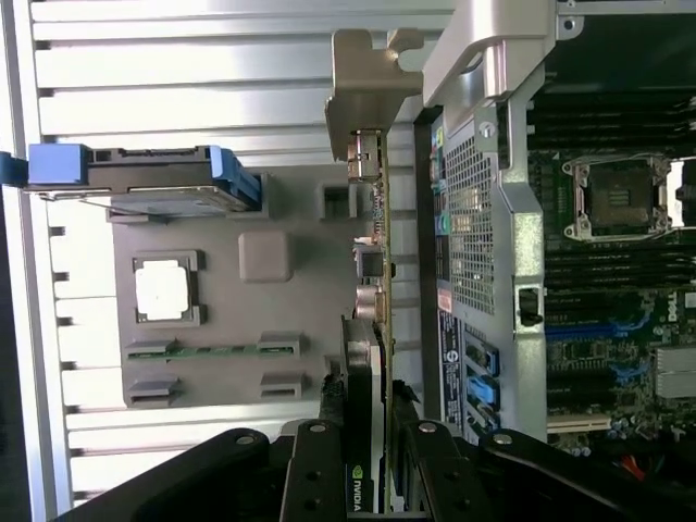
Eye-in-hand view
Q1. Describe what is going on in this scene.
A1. A black gripper is holding a graphics card upright above a ribbed metallic surface. To the left is a grey tray with computer parts in fitted holders, including a processor and a memory stick. To the right is an open computer case with its circuit board exposed.

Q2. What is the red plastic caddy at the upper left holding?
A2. The caddy's plastic ends are blue, not red; it seems to hold a drive.

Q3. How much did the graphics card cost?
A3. Can't tell from the photo.

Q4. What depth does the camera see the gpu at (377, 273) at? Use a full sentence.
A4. The gpu at (377, 273) is at a depth of 15 cm.

